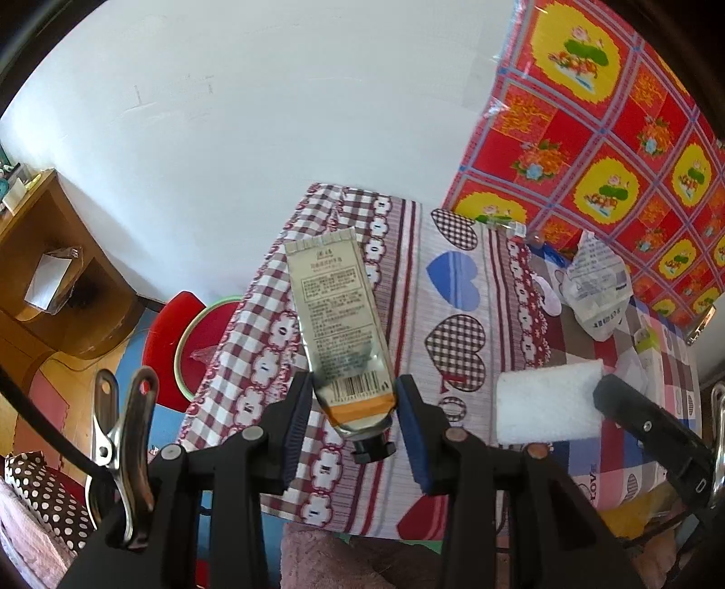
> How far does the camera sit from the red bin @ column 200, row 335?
Around 56.6 cm.
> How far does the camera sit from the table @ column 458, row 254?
Around 33.7 cm.
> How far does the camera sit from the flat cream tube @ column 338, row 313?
Around 14.1 cm.
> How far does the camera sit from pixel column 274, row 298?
Around 27.3 cm.
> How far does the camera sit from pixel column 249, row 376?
Around 23.0 cm.
